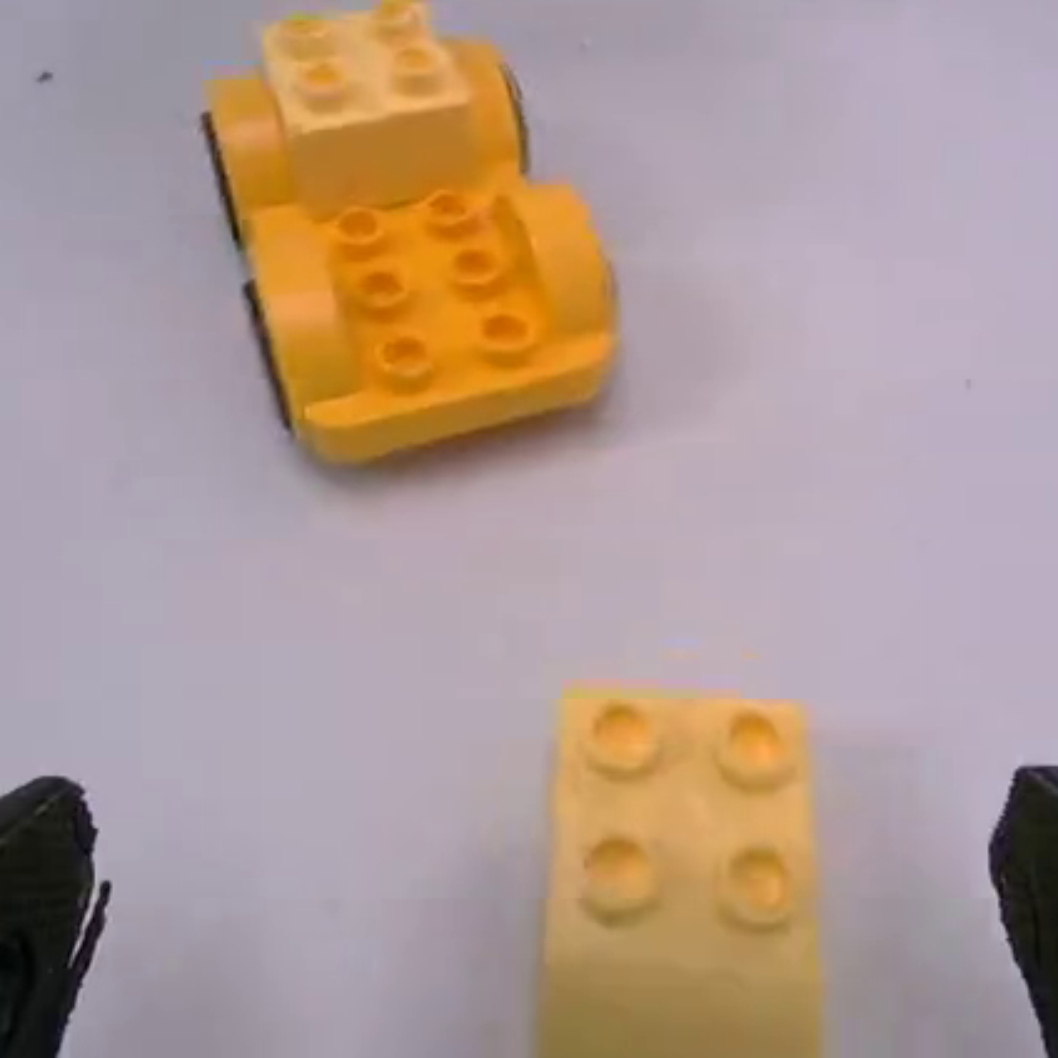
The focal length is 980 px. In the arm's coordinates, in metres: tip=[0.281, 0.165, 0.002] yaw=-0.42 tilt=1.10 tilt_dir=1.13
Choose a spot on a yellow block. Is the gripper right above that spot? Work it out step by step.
Yellow block: at (365, 103)
Where the gripper would land: (545, 882)
Gap right in the picture ≈ -0.032 m
Gap up in the picture ≈ 0.124 m
Picture right, in the arm's axes = (cos(yaw), sin(yaw)) = (cos(-0.42), sin(-0.42)) = (0.913, -0.408)
Picture up, in the arm's axes = (-sin(yaw), cos(yaw)) = (0.408, 0.913)
Move = gap right × picture right + gap up × picture up = -0.032 × (0.913, -0.408) + 0.124 × (0.408, 0.913) = (0.021, 0.126) m
Target = tip + move = (0.281, 0.165) + (0.021, 0.126) = (0.302, 0.291) m
Length of the move = √(0.021² + 0.126²) = 0.128 m
Lined up (within 0.02 m)? 0.128 ≥ 0.02, so no
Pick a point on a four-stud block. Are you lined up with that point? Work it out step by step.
Four-stud block: at (684, 909)
Where the gripper would land: (545, 882)
Gap right in the picture ≈ 0.016 m
Gap up in the picture ≈ -0.003 m
Picture right, in the arm's axes = (cos(yaw), sin(yaw)) = (cos(-0.42), sin(-0.42)) = (0.913, -0.408)
Picture up, in the arm's axes = (-sin(yaw), cos(yaw)) = (0.408, 0.913)
Move = gap right × picture right + gap up × picture up = 0.016 × (0.913, -0.408) + (-0.003) × (0.408, 0.913) = (0.013, -0.009) m
Target = tip + move = (0.281, 0.165) + (0.013, -0.009) = (0.294, 0.156) m
Length of the move = √(0.013² + (-0.009)²) = 0.016 m
Lined up (within 0.02 m)? 0.016 < 0.02, so yes
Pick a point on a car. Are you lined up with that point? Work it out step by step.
Car: at (455, 323)
Where the gripper would land: (545, 882)
Gap right in the picture ≈ -0.015 m
Gap up in the picture ≈ 0.090 m
Picture right, in the arm's axes = (cos(yaw), sin(yaw)) = (cos(-0.42), sin(-0.42)) = (0.913, -0.408)
Picture up, in the arm's axes = (-sin(yaw), cos(yaw)) = (0.408, 0.913)
Move = gap right × picture right + gap up × picture up = -0.015 × (0.913, -0.408) + 0.090 × (0.408, 0.913) = (0.023, 0.088) m
Target = tip + move = (0.281, 0.165) + (0.023, 0.088) = (0.304, 0.253) m
Length of the move = √(0.023² + 0.088²) = 0.091 m
Lined up (within 0.02 m)? 0.091 ≥ 0.02, so no
